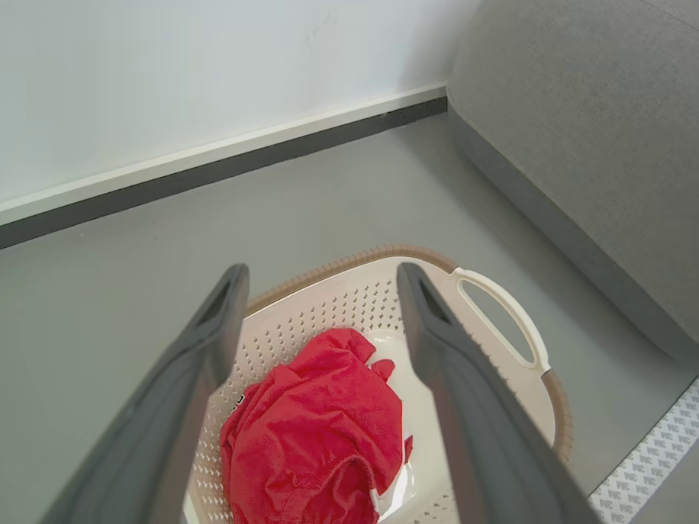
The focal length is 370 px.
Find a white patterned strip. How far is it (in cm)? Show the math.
Location: (658, 451)
Edge pixels: (643, 437), (675, 467)
Apparent size = sqrt((675 - 643)^2 + (467 - 437)^2) = 44 px
Physical size ≈ 4.5 cm
Distance = focal length * physical size / apparent size = 370 * 4.5 / 44 = 37.8 cm
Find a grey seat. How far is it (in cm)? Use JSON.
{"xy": [624, 134], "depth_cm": 36.9}
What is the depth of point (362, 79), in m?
0.577
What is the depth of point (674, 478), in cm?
38.5
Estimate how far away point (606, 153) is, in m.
0.389
